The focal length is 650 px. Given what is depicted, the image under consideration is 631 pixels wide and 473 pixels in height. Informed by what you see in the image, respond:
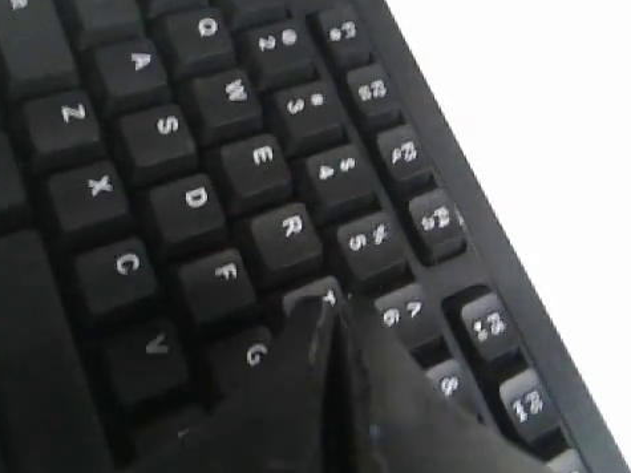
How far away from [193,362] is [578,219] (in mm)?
133

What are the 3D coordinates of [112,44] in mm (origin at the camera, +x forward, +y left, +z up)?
(162, 51, 48)

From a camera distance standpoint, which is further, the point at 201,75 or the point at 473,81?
the point at 473,81

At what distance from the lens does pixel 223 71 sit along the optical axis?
0.544ft

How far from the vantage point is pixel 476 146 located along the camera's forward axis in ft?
0.68

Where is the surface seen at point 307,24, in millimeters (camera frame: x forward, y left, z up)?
(179, 2, 59)

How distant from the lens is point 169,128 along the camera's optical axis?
0.517 feet

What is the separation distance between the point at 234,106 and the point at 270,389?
0.316ft

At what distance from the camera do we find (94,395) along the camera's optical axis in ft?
0.45

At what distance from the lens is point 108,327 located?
0.14 meters

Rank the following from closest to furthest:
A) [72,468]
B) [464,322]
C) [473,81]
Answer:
1. [72,468]
2. [464,322]
3. [473,81]

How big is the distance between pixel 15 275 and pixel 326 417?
0.08m

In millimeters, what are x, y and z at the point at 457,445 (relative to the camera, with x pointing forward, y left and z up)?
(69, -15, -21)

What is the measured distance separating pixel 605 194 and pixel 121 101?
15.5cm

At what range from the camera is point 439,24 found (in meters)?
0.22

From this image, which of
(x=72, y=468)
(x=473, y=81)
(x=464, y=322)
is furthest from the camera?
(x=473, y=81)

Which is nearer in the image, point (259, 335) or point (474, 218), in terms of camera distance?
point (259, 335)

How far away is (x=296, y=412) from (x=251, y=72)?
0.368 feet

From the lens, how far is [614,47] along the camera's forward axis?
237 mm

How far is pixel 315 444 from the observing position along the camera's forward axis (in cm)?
7.0

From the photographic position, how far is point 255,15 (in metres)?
0.17

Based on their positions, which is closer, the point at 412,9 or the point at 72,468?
the point at 72,468

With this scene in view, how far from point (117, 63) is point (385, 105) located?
0.227 feet
